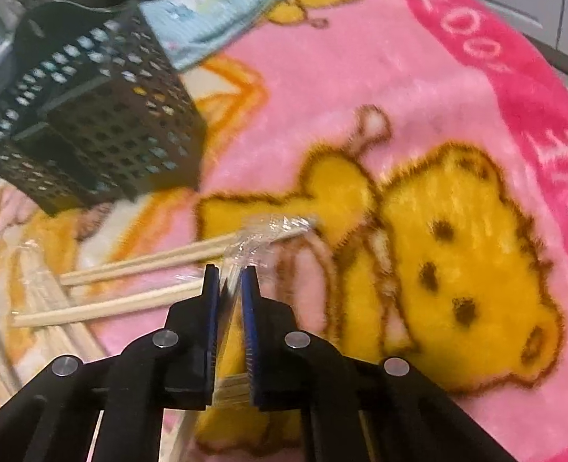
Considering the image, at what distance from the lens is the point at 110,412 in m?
0.05

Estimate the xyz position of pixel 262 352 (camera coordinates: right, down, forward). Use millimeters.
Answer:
(-5, 32, 80)

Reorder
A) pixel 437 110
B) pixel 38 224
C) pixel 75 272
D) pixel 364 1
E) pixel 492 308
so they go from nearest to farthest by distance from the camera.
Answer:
pixel 492 308 → pixel 437 110 → pixel 75 272 → pixel 38 224 → pixel 364 1

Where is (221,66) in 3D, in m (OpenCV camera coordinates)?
(-0.059, -0.163, 0.287)

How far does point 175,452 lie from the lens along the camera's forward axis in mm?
137

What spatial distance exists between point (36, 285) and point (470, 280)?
31.6 cm

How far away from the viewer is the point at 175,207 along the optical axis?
22.0cm

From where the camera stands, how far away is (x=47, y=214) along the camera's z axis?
0.858 ft

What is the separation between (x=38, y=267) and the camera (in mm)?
226

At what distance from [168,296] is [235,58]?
23.6cm

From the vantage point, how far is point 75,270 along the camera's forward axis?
218 millimetres

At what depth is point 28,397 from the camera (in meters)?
0.05

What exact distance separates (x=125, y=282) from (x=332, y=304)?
13.8cm

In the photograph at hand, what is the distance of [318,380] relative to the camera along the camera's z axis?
0.07 m

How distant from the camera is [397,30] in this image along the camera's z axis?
248 mm

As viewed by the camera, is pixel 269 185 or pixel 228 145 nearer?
pixel 269 185

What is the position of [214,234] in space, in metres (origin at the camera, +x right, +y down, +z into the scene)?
(-0.044, 0.002, 0.201)

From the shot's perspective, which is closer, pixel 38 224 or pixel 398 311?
pixel 398 311

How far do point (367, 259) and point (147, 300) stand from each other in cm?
13.2

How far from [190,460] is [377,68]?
0.30 metres

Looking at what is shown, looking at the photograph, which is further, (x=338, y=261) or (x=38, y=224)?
(x=38, y=224)

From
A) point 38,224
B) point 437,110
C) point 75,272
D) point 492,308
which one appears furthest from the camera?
point 38,224

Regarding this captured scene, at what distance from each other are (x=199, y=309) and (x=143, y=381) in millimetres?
33
